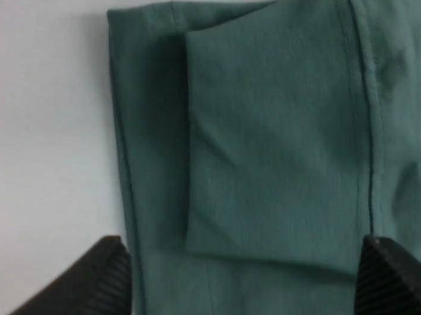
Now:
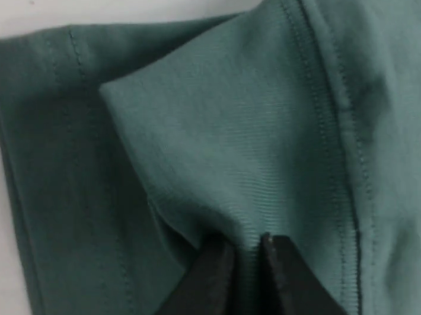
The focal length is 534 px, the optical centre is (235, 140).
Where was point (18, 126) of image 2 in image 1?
[127, 77]
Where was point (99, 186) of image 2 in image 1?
[186, 126]
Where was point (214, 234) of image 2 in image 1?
moved
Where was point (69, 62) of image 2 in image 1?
[167, 29]
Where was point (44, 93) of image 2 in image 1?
[147, 52]
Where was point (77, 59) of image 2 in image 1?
[174, 27]
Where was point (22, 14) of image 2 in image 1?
out of view
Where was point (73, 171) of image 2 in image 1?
[166, 113]
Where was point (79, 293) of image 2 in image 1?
[168, 207]
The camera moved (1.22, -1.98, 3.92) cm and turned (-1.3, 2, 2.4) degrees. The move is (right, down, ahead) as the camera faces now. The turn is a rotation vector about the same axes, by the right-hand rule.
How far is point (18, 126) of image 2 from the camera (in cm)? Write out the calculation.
In image 1: (127, 77)
Lens distortion: small
Corrected for the turn = (127, 77) rotated by (1.3, -2, -2.4) degrees = (104, 69)
Shift in x = 104 - 18 = 86 px
Pixels from centre = 104 - 235 = -131 px
Depth = (focal length × move right - pixels from centre × move ahead) / shift = (534 × 1.22 - (-131) × 3.92) / 86 = (651.48 - (-513.52)) / 86 = 1165 / 86 = 13.5 cm
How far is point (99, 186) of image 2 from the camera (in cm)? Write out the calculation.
In image 1: (186, 126)
Lens distortion: small
Corrected for the turn = (186, 126) rotated by (1.3, -2, -2.4) degrees = (166, 116)
Shift in y = 116 - 186 = -70 px
Pixels from centre = 116 - 140 = -24 px
Depth = (focal length × move down - pixels from centre × move ahead) / shift = (534 × (-1.98) - (-24) × 3.92) / (-70) = (-1057.32 - (-94.08)) / (-70) = -963.24 / (-70) = 13.8 cm
